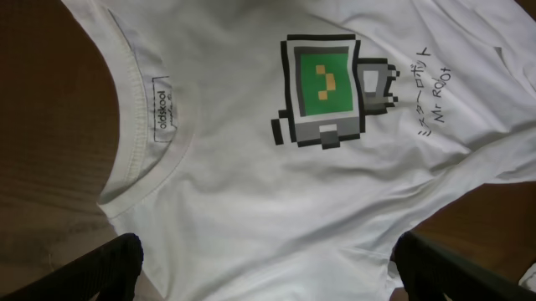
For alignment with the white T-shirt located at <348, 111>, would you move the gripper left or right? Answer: Right
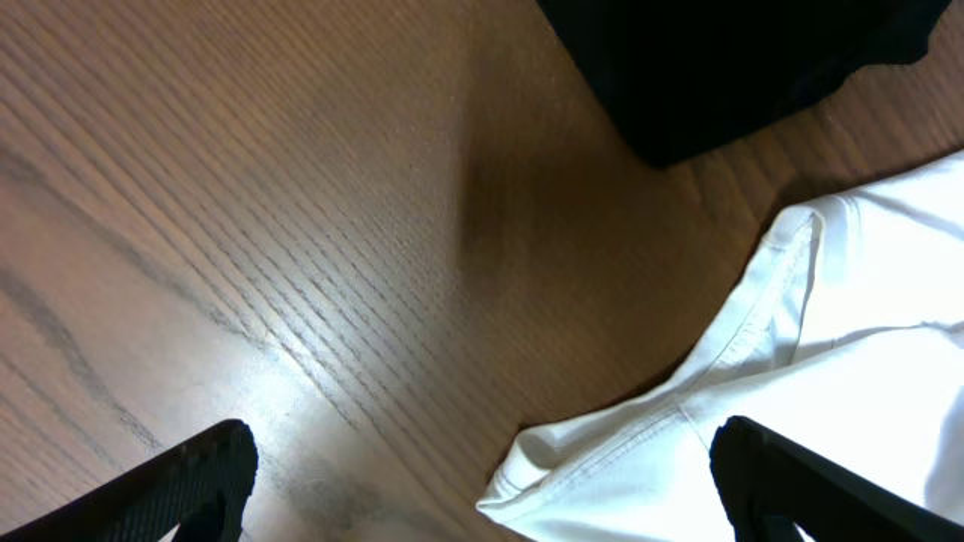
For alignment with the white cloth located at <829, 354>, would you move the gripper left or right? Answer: Right
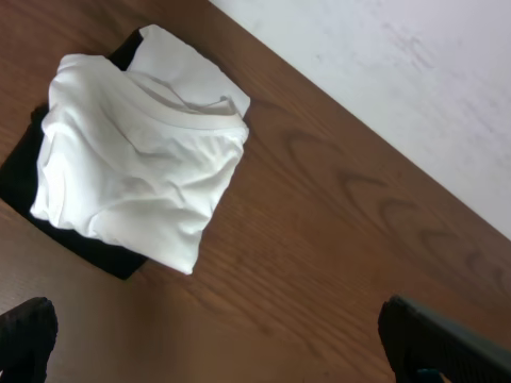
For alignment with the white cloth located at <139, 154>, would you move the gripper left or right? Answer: Left
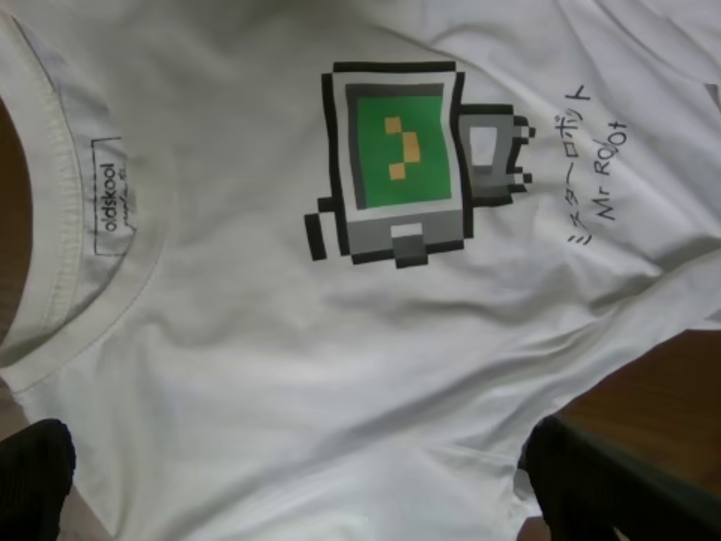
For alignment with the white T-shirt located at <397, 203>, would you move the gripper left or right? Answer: Right
